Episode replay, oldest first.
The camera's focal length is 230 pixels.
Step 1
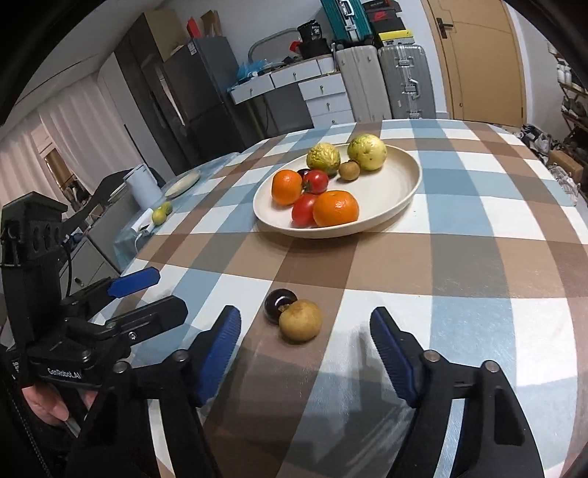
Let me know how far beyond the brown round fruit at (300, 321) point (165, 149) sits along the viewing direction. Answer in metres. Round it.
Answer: Approx. 2.15 m.
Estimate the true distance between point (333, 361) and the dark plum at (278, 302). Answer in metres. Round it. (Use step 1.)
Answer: Approx. 0.06 m.
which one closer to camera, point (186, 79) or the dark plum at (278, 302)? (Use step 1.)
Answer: The dark plum at (278, 302).
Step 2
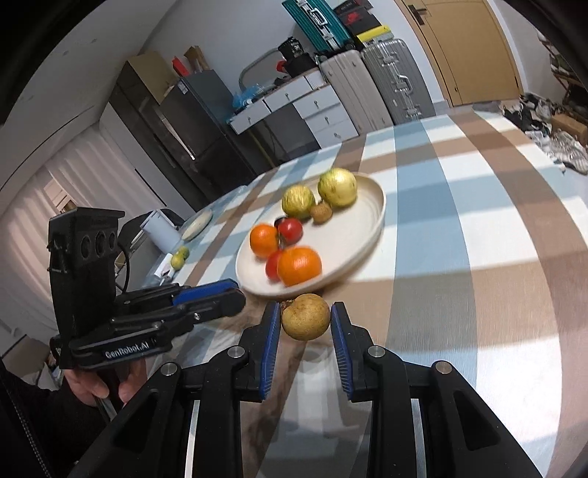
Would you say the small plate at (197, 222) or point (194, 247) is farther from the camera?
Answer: The small plate at (197, 222).
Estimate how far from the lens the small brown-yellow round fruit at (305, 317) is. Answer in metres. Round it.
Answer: Approx. 0.12 m.
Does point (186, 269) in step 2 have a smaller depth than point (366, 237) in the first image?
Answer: No.
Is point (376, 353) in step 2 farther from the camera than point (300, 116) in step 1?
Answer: No.
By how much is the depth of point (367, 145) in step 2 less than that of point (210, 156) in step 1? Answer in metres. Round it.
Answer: 1.74 m.
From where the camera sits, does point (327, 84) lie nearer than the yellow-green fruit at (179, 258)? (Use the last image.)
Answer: No.
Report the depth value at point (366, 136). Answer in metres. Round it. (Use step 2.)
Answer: Approx. 0.45 m.
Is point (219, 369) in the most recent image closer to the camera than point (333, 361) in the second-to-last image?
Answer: Yes.
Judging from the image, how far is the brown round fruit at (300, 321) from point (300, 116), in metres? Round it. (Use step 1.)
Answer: Approx. 2.37 m.
